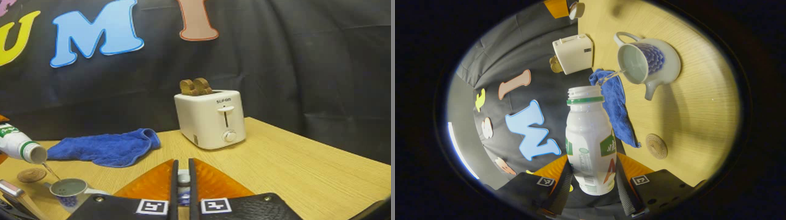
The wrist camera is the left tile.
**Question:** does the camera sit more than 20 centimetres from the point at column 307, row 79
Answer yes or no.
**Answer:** yes

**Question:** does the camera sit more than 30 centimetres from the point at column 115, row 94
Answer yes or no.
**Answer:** yes

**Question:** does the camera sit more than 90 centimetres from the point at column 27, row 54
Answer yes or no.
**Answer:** no

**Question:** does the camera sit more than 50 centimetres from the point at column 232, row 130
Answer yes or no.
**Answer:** no

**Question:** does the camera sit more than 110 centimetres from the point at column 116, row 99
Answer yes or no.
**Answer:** no

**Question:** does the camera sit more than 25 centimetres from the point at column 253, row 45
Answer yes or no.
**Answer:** yes

